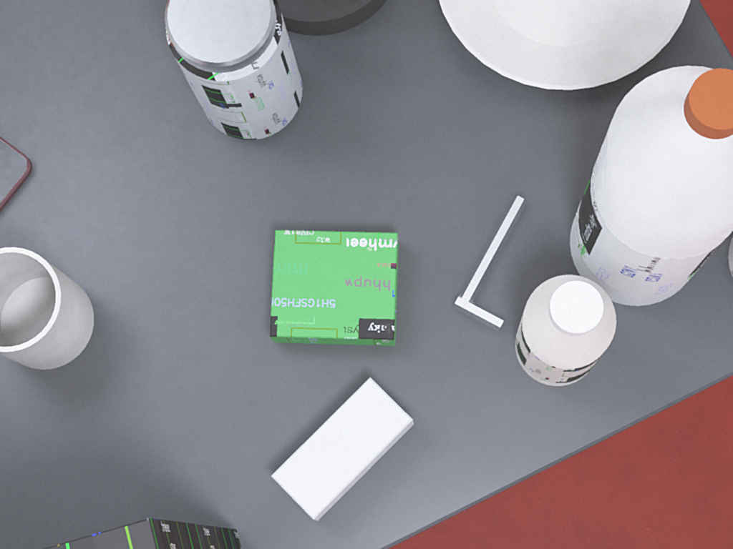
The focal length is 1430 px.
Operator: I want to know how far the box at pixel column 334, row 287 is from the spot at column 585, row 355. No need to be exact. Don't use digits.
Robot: nineteen centimetres
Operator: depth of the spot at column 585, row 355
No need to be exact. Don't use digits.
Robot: eighty-five centimetres
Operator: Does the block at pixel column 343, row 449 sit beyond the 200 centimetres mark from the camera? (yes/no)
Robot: no
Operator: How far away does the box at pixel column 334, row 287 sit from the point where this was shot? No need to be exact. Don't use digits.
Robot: ninety-five centimetres
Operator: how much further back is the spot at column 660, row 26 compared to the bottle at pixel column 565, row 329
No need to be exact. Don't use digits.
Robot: seventeen centimetres
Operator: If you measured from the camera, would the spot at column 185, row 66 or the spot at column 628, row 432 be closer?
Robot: the spot at column 185, row 66
